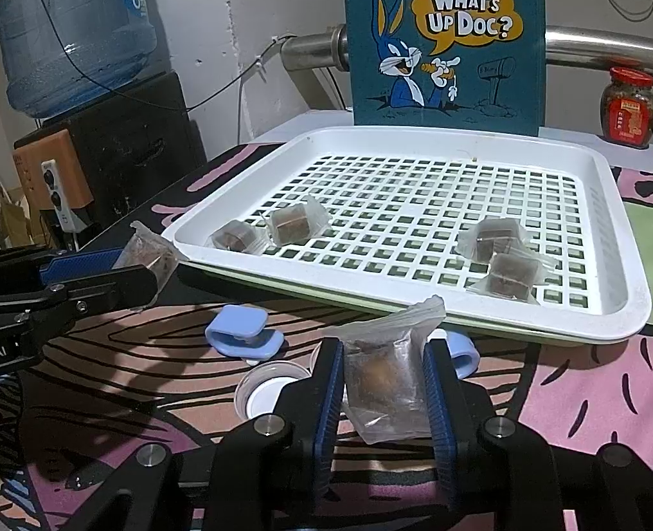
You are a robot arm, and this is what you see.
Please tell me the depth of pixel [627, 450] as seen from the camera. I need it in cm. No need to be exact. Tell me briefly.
From the viewpoint of this photo, pixel [627, 450] is 6 centimeters away.

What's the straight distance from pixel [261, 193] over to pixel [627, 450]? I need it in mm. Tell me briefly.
A straight line from pixel [261, 193] to pixel [627, 450] would be 342 millimeters long.

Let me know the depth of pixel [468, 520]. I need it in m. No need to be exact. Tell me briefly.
Along the camera's viewing axis, pixel [468, 520] is 0.12 meters out.

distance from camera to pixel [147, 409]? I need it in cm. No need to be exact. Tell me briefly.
Pixel [147, 409] has a depth from the camera of 20 centimeters.

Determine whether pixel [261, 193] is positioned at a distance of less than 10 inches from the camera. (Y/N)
N.

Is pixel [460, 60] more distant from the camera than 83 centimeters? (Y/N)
N.

